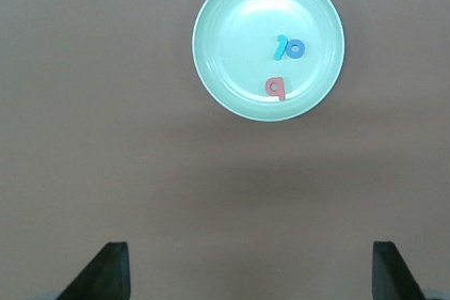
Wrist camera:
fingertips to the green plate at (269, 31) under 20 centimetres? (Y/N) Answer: N
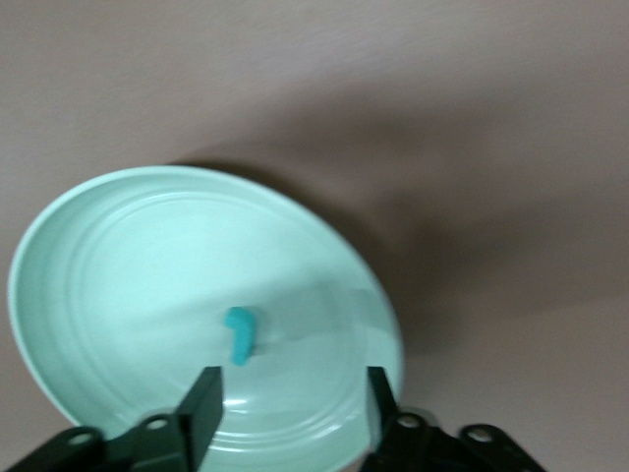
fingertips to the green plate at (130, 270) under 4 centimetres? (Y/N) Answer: N
